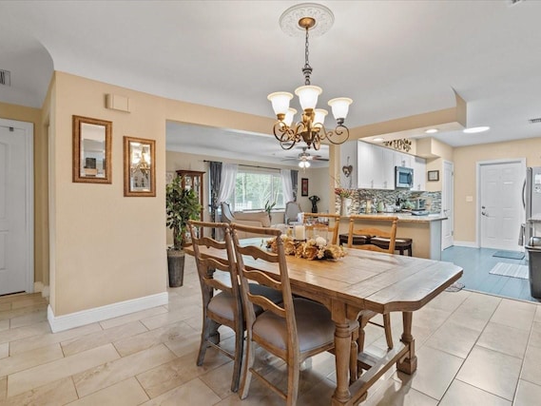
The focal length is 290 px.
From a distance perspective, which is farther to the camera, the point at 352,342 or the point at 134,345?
the point at 134,345

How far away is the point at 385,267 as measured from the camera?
1775 millimetres

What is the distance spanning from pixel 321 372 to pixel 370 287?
3.10ft

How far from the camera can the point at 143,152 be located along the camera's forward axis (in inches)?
124

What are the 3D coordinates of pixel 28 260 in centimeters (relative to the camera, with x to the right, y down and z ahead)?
(-299, 71, 369)

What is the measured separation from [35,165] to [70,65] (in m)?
1.70

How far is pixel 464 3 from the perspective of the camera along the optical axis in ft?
5.94

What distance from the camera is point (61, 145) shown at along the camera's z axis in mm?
2694

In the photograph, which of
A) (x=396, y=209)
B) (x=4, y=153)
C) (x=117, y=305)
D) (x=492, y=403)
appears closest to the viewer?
(x=492, y=403)

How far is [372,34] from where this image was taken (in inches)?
86.0

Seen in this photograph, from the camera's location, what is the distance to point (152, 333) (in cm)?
260

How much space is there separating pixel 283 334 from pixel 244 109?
3.00 meters

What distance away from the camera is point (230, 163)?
27.3ft

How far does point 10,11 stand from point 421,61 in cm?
325

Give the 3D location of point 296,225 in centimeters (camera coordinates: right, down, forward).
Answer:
(21, 18, 227)

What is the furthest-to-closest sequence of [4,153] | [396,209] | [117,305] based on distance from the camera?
1. [396,209]
2. [4,153]
3. [117,305]

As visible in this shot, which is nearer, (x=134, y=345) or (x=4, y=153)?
(x=134, y=345)

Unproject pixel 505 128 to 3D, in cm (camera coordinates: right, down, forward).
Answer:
(425, -134, 500)

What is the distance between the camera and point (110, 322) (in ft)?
9.31

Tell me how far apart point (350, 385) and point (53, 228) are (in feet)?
9.34

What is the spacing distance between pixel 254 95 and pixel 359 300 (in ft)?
9.59

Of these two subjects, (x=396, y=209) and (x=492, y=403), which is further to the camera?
(x=396, y=209)

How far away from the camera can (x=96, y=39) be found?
239cm
